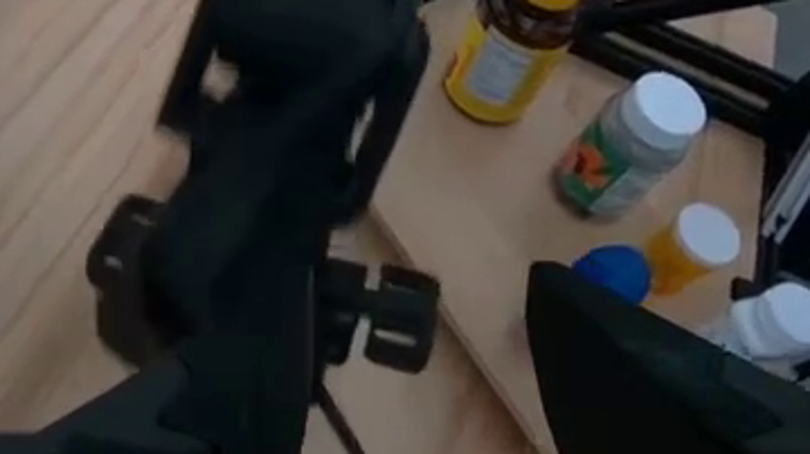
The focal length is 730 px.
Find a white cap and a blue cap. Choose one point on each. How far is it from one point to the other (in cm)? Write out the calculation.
White cap: pixel (662, 109), depth: about 46.0 cm
Blue cap: pixel (613, 266), depth: about 41.6 cm
Offset across the image: about 10.5 cm
Depth offset = 46.0 - 41.6 = 4.4 cm
Straight-line distance = sqrt(offset across the image^2 + depth offset^2) = sqrt(10.5^2 + 4.4^2) = 11.4 cm
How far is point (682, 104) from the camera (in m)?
0.465
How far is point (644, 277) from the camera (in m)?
0.418
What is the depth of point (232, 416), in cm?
6.3
